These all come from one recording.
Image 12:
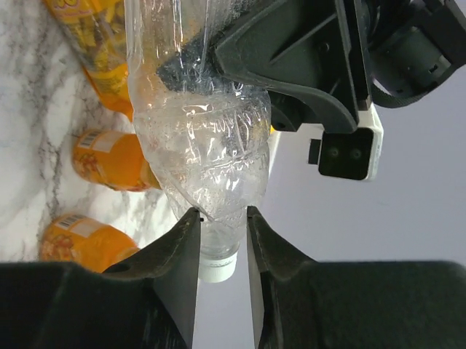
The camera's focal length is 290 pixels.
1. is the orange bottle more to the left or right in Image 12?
left
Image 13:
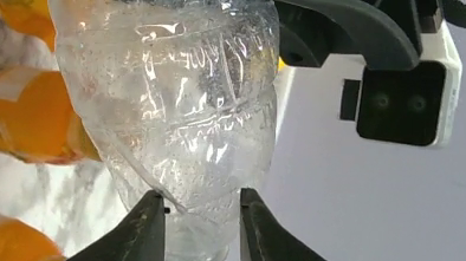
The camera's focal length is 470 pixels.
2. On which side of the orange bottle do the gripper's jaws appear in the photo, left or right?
right
